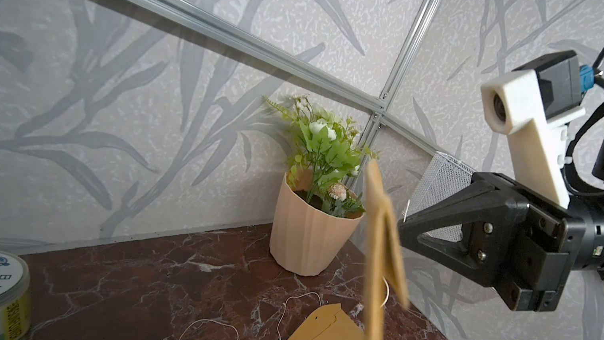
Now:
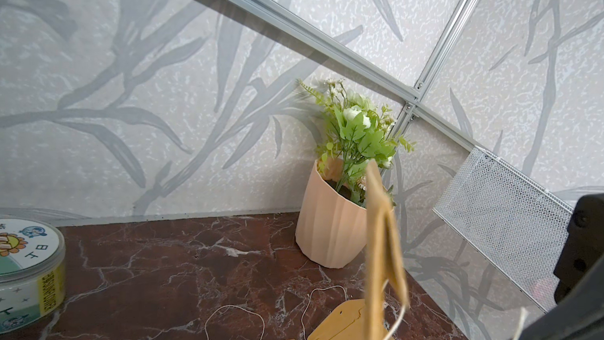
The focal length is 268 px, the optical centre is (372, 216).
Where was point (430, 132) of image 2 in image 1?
[397, 139]
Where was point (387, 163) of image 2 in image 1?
[355, 172]
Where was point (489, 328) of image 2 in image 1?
[461, 321]
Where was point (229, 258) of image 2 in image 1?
[203, 274]
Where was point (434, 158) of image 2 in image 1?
[403, 163]
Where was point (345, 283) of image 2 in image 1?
[321, 289]
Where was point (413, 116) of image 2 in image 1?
[381, 125]
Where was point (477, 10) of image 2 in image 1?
[433, 24]
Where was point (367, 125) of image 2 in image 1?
[332, 137]
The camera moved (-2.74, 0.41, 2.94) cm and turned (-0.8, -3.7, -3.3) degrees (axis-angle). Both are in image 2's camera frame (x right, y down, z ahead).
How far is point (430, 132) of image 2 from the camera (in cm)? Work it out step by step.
In image 1: (397, 139)
Lens distortion: small
Without the rotation = (397, 139) rotated by (0.8, 3.7, 3.3) degrees = (419, 136)
Shift in x = 419 − 430 = -11 px
Pixels from centre = 419 − 372 = 47 px
Depth = (focal length × move right − pixels from centre × move ahead) / shift = (268 × (-2.74) − 47 × 2.94) / (-11) = (-734.32 − 138.18) / (-11) = -872.5 / (-11) = 79.3 cm
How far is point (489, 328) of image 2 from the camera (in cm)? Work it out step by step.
In image 1: (461, 321)
Lens distortion: small, but non-square pixels can throw off triangulation
Depth by eye ≈ 73.2 cm
